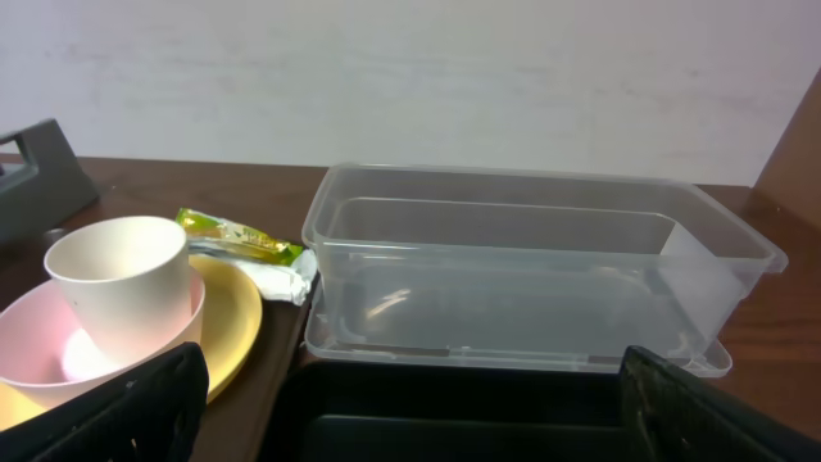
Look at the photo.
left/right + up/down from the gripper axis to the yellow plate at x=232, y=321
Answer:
left: 13.2 cm, down: 12.1 cm
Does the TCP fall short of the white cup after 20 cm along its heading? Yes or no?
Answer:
no
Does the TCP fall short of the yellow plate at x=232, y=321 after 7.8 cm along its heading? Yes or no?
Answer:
yes
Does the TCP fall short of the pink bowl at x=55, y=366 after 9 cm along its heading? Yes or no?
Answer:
yes
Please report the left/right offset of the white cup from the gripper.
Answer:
left: 15.9 cm
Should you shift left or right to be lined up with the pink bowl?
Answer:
left
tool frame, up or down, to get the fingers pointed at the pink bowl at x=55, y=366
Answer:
down
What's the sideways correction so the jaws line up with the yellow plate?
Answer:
left: 13.2 cm
